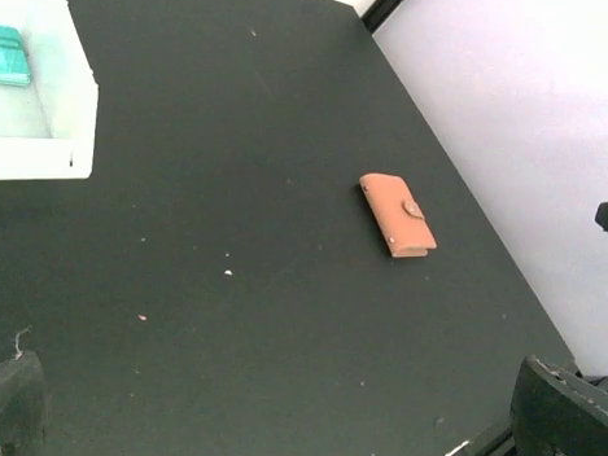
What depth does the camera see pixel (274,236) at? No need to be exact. The camera is 498 millimetres from pixel (274,236).
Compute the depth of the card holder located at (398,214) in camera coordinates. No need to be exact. That's 611 millimetres.
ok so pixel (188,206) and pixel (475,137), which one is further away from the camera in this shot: Pixel (475,137) is deeper.
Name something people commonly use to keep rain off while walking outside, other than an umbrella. A raincoat
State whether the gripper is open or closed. The gripper is open.
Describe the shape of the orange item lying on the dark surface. A rectangle with rounded corners
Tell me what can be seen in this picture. A small orange case with a snap strap lies on a dark, speckled surface, with part of a white bin holding something teal at the upper left and dark gripper fingers at the bottom corners.
